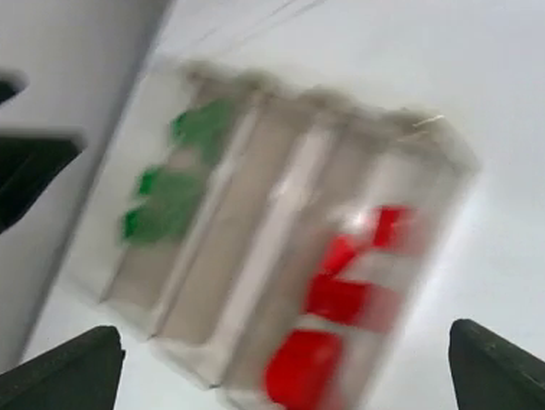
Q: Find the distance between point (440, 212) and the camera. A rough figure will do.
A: 0.40 metres
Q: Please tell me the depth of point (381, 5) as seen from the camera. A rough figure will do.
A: 0.49 metres
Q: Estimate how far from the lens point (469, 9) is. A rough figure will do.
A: 0.44 metres
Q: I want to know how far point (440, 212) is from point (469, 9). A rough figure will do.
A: 0.16 metres
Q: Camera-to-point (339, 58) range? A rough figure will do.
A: 0.50 metres
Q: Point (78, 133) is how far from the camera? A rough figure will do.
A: 0.75 metres
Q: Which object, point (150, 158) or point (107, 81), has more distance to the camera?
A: point (107, 81)
